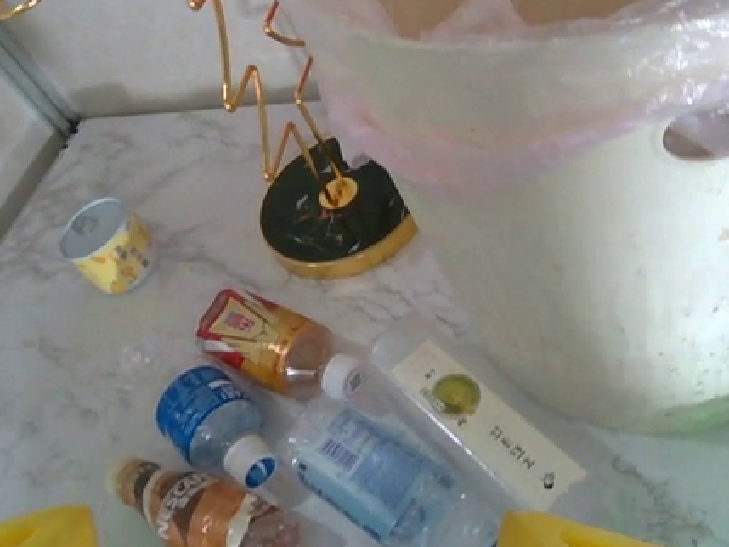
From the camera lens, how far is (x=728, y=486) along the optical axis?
0.381 m

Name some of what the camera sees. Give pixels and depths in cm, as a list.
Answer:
- bin (634,264): 26.0 cm
- bottles (379,476): 38.5 cm

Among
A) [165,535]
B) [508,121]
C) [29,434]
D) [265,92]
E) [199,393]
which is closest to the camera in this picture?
[508,121]

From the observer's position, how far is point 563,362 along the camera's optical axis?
1.173ft

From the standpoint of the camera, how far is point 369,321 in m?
0.522

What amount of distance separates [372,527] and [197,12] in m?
0.546

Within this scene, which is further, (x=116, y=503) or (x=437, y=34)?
(x=116, y=503)

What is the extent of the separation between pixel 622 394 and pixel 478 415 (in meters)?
0.076

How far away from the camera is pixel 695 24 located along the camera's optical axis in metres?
0.168

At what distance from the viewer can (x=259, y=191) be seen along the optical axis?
658mm

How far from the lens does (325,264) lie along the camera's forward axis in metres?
0.546

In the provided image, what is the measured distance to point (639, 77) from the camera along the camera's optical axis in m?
0.179

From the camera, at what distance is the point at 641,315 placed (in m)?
0.291

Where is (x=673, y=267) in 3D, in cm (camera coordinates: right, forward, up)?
(11.4, 26.0, 0.2)

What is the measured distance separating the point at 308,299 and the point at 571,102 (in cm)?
38.5

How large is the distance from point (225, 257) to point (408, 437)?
0.288m

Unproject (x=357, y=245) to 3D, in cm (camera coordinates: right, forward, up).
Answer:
(-0.7, 54.4, 2.2)

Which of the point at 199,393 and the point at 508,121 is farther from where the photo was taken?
the point at 199,393
